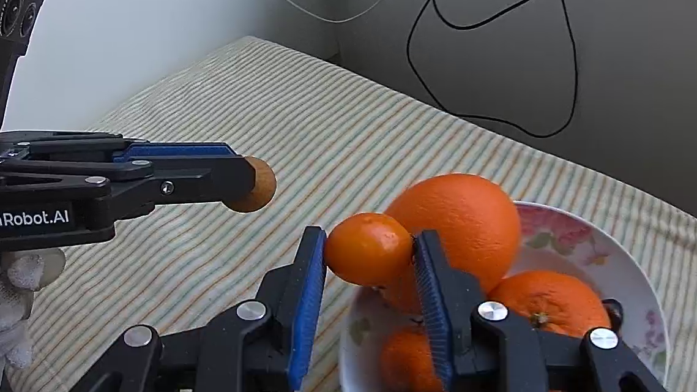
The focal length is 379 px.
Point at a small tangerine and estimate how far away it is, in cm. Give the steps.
Pixel: (368, 256)
Edges: (366, 285), (370, 212)
Size in the image = sqrt((370 - 366)^2 + (285 - 212)^2) = 73 px
Actual size: about 2.3 cm
Distance = focal length * actual size / size in the image = 379 * 2.3 / 73 = 11.9 cm
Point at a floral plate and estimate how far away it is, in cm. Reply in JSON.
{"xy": [632, 284], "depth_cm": 16.5}
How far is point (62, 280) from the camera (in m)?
0.208
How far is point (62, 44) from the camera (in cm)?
30.6
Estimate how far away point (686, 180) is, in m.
0.374
